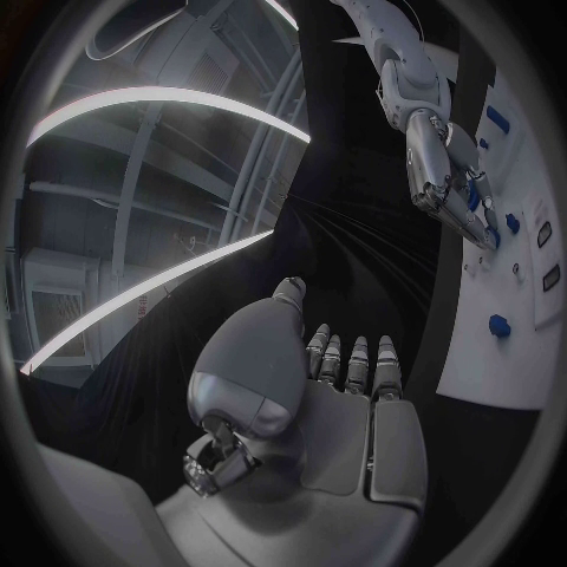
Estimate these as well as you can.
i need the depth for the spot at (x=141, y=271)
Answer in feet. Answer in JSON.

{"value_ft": 6.2}

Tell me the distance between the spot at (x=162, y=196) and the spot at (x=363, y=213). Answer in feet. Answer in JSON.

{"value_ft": 7.9}

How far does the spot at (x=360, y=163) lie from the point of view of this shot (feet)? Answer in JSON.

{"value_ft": 3.8}

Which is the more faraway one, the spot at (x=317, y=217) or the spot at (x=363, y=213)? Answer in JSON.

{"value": "spot at (x=317, y=217)"}

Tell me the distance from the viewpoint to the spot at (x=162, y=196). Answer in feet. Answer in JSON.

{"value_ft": 5.6}

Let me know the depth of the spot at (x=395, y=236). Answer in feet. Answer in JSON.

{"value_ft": 3.1}

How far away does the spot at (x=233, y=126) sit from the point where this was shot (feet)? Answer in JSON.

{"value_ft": 6.9}

